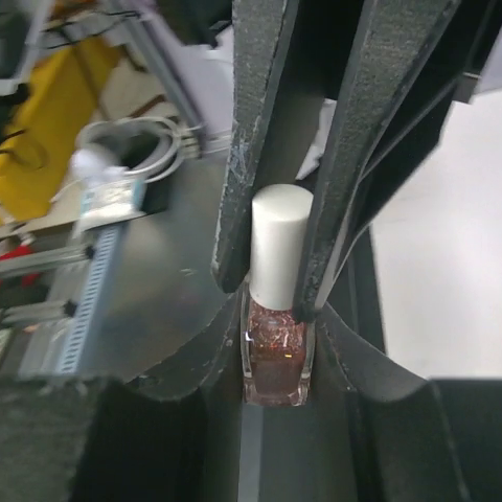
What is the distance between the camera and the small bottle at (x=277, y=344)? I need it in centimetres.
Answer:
10.7
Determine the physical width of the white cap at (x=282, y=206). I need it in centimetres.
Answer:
1.2
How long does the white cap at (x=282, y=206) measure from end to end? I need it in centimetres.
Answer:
3.2
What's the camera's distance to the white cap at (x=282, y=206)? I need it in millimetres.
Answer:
94
